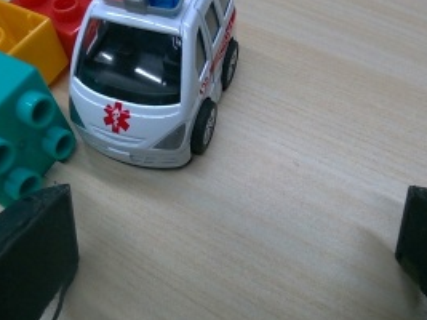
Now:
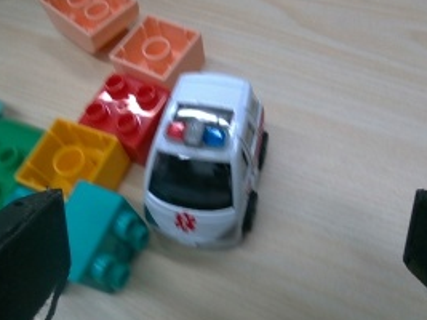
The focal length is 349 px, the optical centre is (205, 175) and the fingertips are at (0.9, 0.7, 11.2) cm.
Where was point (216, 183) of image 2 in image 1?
[161, 67]
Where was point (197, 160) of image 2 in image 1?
[138, 29]
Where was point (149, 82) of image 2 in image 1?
out of view
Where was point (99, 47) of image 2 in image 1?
out of view
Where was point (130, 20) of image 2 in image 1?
out of view
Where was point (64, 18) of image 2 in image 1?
out of view
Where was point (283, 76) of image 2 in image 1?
[265, 1]
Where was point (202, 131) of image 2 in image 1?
out of view
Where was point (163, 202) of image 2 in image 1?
[93, 91]
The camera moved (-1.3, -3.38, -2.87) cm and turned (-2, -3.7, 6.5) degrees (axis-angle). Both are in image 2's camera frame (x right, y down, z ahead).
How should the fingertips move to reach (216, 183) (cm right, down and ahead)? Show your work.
In image 1: (161, 67)
Lens distortion: small
Without the rotation = (161, 67) rotated by (2, 3.7, -6.5) degrees = (171, 59)
Parallax in y = 59 - 183 = -124 px
Pixels from centre = 59 - 175 = -116 px
Depth = (focal length * move down - pixels from centre * move ahead) / parallax = (349 * (-3.38) - (-116) * (-2.87)) / (-124) = (-1179.62 - 332.92) / (-124) = -1512.54 / (-124) = 12.2 cm
Right of the camera = (x - centre x) * depth / focal length = (216 - 205) * 12.2 / 349 = 0.4 cm
Down from the camera = (y - centre y) * depth / focal length = (183 - 175) * 12.2 / 349 = 0.3 cm
Offset = (right, down, depth) - fingertips = (0.4, 0.3, 12.2) - (0.9, 0.7, 11.2) = (-0.5, -0.4, 1.0) cm
If I closed now, would that point be between the fingertips? maybe
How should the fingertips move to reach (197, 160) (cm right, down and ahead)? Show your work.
In image 1: (138, 29)
Lens distortion: small
Without the rotation = (138, 29) rotated by (2, 3.7, -6.5) degrees = (143, 24)
Parallax in y = 24 - 160 = -136 px
Pixels from centre = 24 - 175 = -151 px
Depth = (focal length * move down - pixels from centre * move ahead) / parallax = (349 * (-3.38) - (-151) * (-2.87)) / (-136) = (-1179.62 - 433.37) / (-136) = -1612.99 / (-136) = 11.9 cm
Right of the camera = (x - centre x) * depth / focal length = (197 - 205) * 11.9 / 349 = -0.3 cm
Down from the camera = (y - centre y) * depth / focal length = (160 - 175) * 11.9 / 349 = -0.5 cm
Offset = (right, down, depth) - fingertips = (-0.3, -0.5, 11.9) - (0.9, 0.7, 11.2) = (-1.2, -1.2, 0.7) cm
If I closed now, would that point be between the fingertips? maybe
